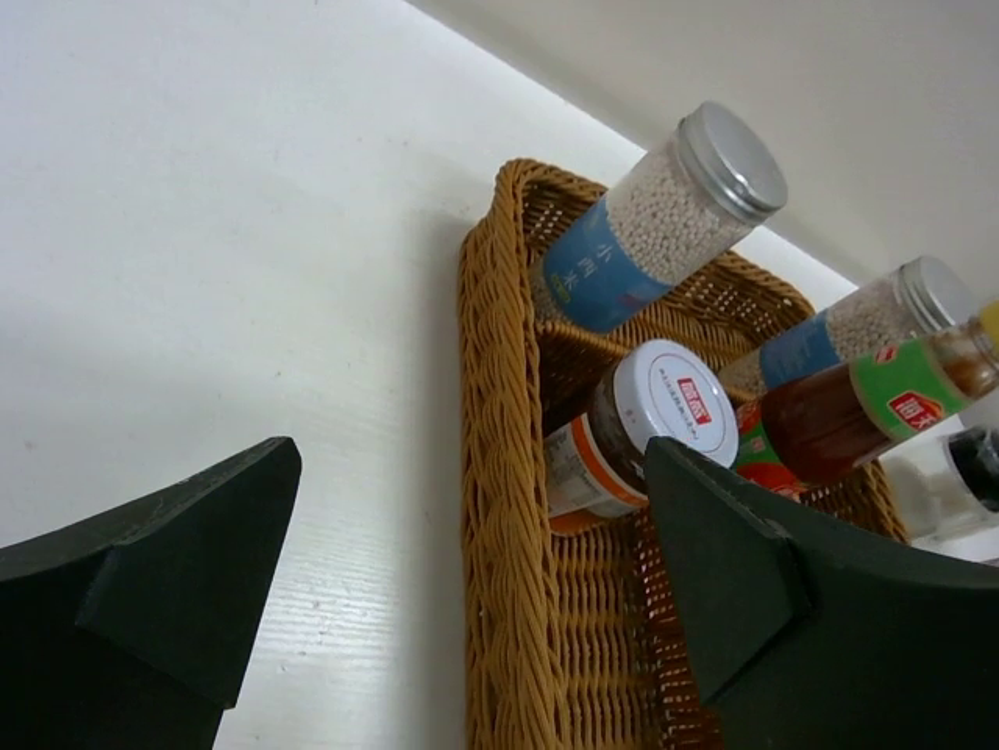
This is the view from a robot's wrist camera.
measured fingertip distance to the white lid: 123 mm
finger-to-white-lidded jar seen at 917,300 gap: 304 mm
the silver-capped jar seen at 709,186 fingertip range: 175 mm
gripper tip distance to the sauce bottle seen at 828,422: 203 mm
